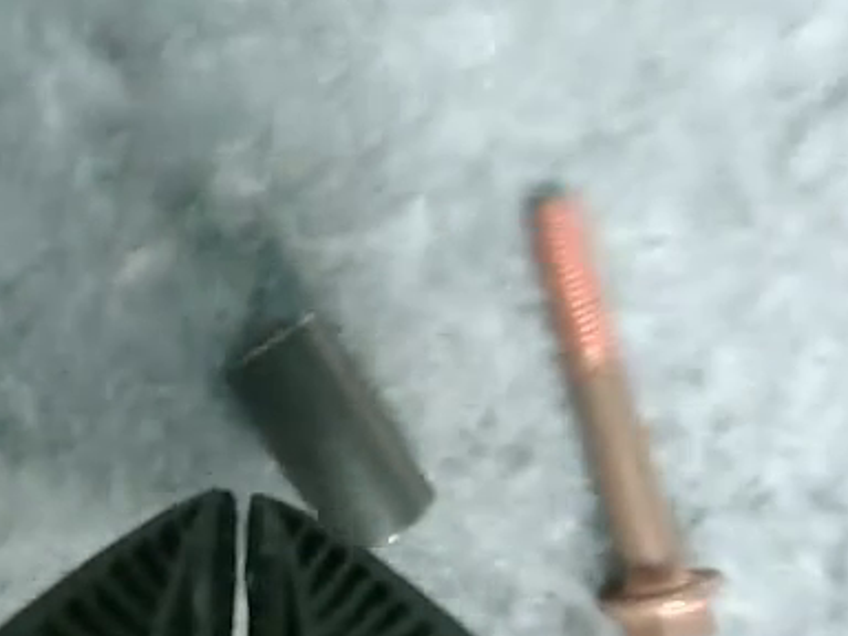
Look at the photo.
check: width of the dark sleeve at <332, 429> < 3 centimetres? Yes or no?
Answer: Yes
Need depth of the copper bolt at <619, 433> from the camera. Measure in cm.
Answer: The z-distance from the camera to the copper bolt at <619, 433> is 16.0 centimetres.
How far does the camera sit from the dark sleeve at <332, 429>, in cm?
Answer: The depth of the dark sleeve at <332, 429> is 14.4 centimetres.
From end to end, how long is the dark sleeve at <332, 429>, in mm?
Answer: The longest measurement of the dark sleeve at <332, 429> is around 34 millimetres.
